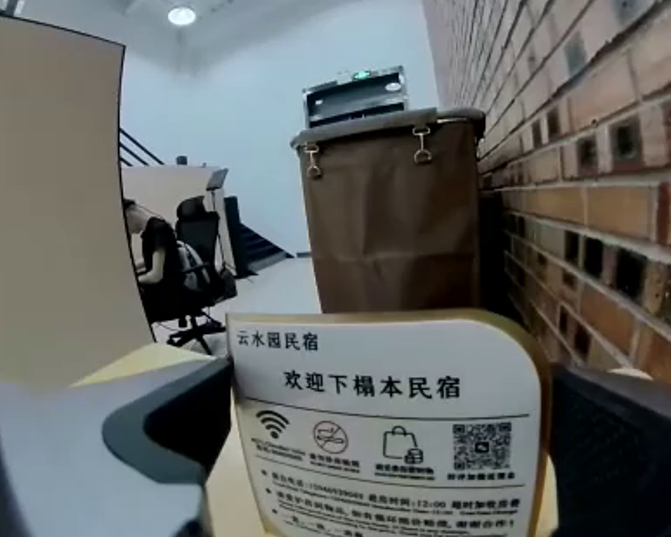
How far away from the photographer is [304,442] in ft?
0.294

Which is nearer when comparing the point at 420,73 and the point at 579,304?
the point at 579,304

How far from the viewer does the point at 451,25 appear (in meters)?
0.925

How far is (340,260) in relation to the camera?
0.568 metres

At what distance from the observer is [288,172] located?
15.881 ft

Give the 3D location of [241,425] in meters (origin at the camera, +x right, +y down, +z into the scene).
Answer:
(-0.040, 0.065, 0.103)

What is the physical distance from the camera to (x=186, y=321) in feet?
6.222

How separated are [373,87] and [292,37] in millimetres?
2027

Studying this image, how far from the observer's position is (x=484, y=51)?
0.512 m

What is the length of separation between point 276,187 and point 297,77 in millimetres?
2168

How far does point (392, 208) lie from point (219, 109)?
6095 mm

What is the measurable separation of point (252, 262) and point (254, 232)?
0.870m

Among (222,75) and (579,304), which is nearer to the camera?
(579,304)

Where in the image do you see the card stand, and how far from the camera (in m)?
[385,439], 0.076 m

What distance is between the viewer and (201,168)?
3.612m

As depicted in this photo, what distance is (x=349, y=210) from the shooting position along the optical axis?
0.530 meters

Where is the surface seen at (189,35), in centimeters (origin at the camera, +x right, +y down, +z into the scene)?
(-381.4, -538.3, 468.1)

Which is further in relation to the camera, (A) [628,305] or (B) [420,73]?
(B) [420,73]
